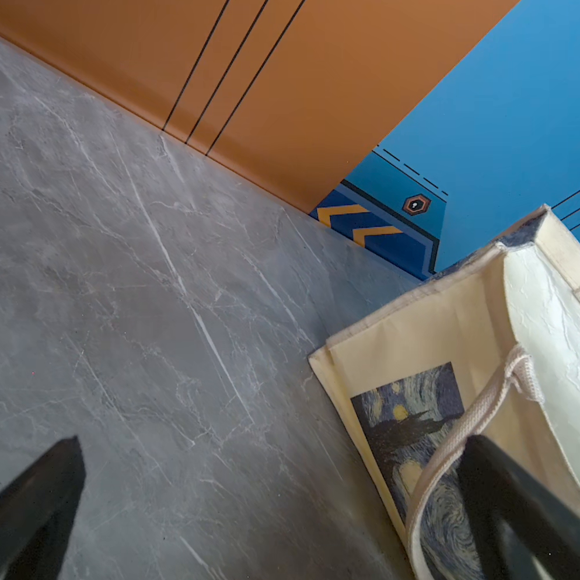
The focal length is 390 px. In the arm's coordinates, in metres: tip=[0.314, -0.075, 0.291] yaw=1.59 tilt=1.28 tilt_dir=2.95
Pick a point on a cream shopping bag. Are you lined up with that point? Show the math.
Cream shopping bag: pixel (519, 353)
Where the gripper would land if lowered vertically: (36, 563)
Offset right in the picture ~ 0.205 m
Offset up in the picture ~ 0.092 m
Picture right, in the arm's axes = (cos(yaw), sin(yaw)) = (cos(1.59), sin(1.59)) = (-0.019, 1.000)
Picture up, in the arm's axes = (-sin(yaw), cos(yaw)) = (-1.000, -0.019)
Move = offset right * picture right + offset up * picture up = 0.205 * (-0.019, 1.000) + 0.092 * (-1.000, -0.019) = (-0.096, 0.203) m
Target = tip + move = (0.314, -0.075) + (-0.096, 0.203) = (0.218, 0.128) m
Distance to move = sqrt((-0.096)**2 + 0.203**2) = 0.225 m
Lined up (within 0.02 m)? 0.225 >= 0.02, so no
